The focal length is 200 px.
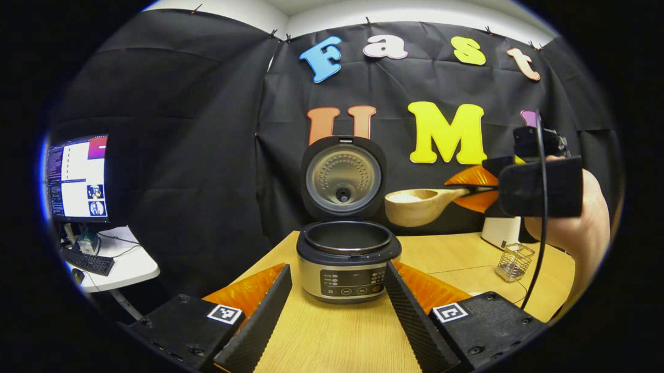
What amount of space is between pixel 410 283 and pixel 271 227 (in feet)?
2.955

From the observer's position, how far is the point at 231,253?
2.559 feet

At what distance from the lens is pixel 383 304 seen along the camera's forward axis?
0.312m

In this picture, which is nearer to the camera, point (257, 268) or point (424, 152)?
point (257, 268)

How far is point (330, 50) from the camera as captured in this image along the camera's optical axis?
77.0 cm

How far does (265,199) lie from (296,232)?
243 millimetres

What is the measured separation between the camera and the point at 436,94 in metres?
0.613

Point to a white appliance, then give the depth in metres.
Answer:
(501,230), 0.449 metres

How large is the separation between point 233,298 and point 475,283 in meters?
0.505

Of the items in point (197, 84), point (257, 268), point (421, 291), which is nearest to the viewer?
point (421, 291)

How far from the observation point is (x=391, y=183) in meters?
0.724

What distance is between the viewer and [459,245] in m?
0.555

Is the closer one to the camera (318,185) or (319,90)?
(318,185)

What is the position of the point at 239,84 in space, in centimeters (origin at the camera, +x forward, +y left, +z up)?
(75.2, 47.5, 57.9)

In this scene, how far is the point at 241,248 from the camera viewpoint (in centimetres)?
82.5

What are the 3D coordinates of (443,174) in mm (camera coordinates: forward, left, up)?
(647, -427, 49)

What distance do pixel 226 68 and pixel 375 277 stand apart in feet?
3.610

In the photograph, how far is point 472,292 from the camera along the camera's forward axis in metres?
0.284

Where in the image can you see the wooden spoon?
[416,206]
